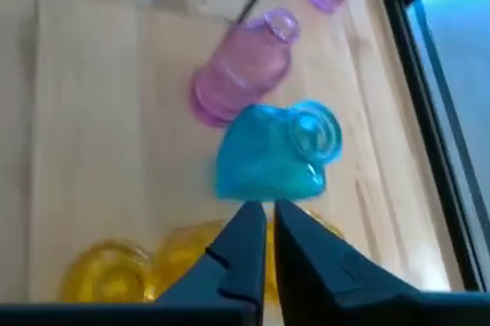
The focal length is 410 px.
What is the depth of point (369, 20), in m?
0.610
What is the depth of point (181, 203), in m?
0.351
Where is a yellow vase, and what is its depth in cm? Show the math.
Position in the image: (108, 278)
Edges: (67, 271), (150, 271)
Span in pixels = 150 - 67 = 83 px
Actual span ~ 4.8 cm
Depth = focal length * actual span / span in pixels = 410 * 4.8 / 83 = 23.7 cm
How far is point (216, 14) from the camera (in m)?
0.495
